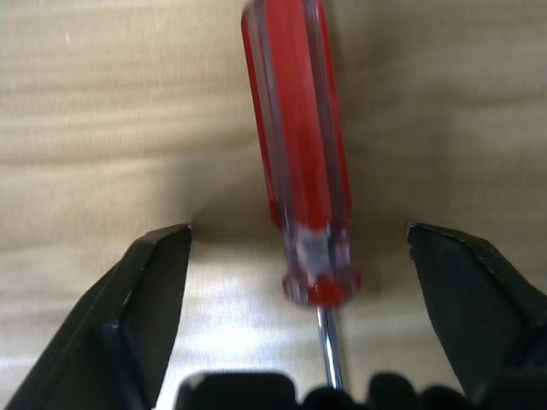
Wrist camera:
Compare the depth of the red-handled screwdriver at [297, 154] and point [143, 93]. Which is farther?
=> Point [143, 93]
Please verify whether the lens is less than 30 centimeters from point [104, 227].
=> Yes
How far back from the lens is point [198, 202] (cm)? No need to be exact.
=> Roughly 10 centimeters
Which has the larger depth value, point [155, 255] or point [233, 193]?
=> Point [233, 193]
